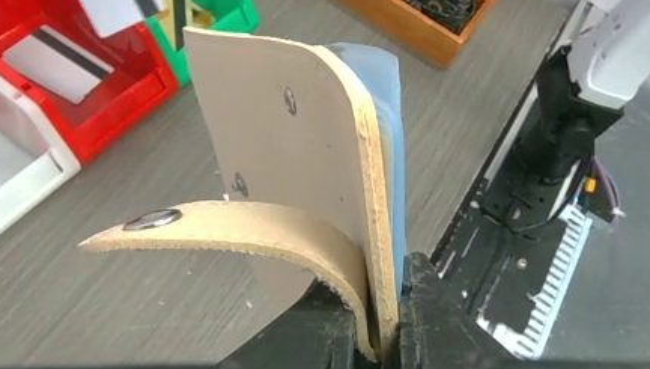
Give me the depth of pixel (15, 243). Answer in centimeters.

It's about 55.6 cm away.

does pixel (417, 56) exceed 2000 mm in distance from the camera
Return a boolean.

False

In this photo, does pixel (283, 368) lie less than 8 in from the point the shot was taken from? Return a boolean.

True

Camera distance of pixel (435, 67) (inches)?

It's about 29.8 in away.

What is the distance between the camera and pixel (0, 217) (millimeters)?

Roughly 529 mm from the viewpoint.

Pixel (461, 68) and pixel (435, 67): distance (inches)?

I get 1.3 in.

